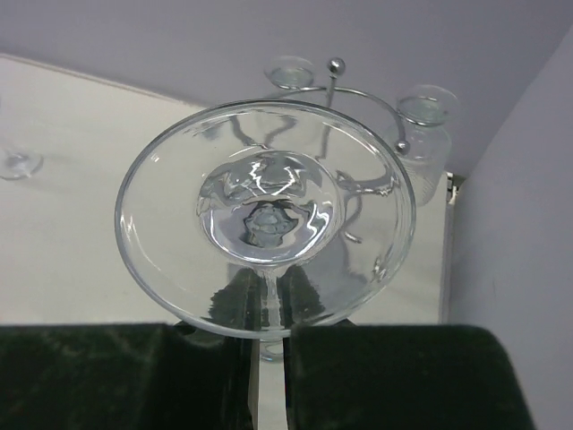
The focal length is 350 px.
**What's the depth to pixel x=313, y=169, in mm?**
146 mm or so.

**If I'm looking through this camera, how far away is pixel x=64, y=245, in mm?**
I'd say 493 mm.

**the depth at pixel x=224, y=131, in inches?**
It's about 5.6 in away.

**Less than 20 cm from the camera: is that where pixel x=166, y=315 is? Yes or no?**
no

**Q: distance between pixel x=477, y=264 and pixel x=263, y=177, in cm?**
It comes to 43.4 cm.

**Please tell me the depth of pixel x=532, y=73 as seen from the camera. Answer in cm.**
Looks like 46.7 cm.

